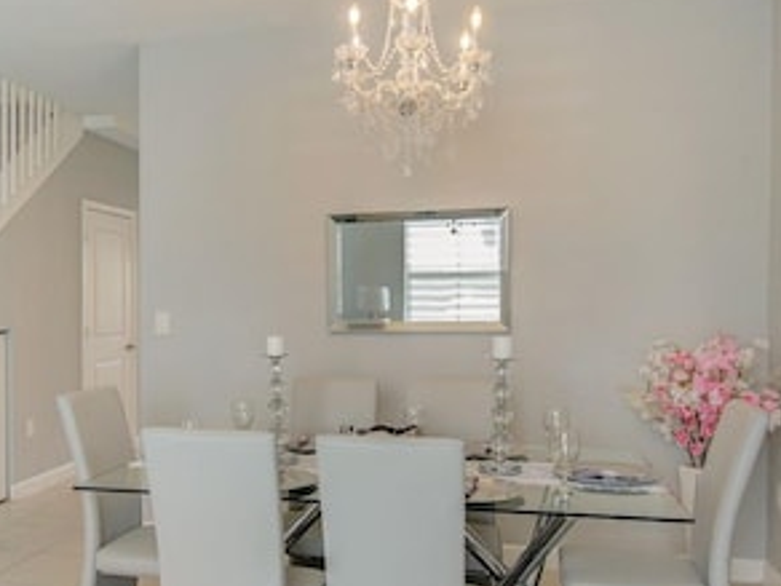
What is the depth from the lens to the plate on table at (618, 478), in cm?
270.4
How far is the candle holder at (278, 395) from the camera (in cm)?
325.2
